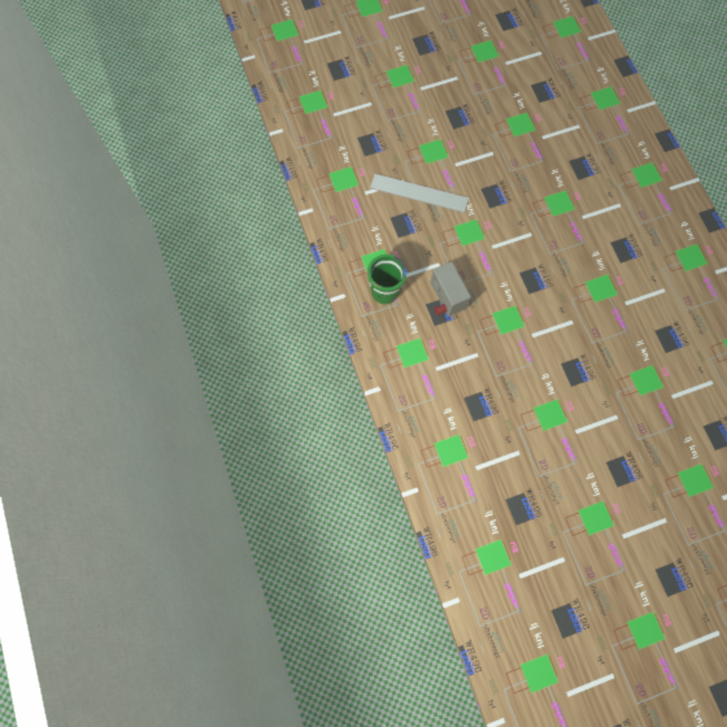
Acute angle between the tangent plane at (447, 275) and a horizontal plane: 1 degree
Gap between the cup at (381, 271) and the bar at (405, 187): 0.144 metres
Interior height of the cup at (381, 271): 0.070 metres
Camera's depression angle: 73 degrees
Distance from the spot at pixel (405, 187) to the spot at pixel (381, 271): 0.169 metres
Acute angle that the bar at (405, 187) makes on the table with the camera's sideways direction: 16 degrees
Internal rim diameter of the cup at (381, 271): 0.048 metres
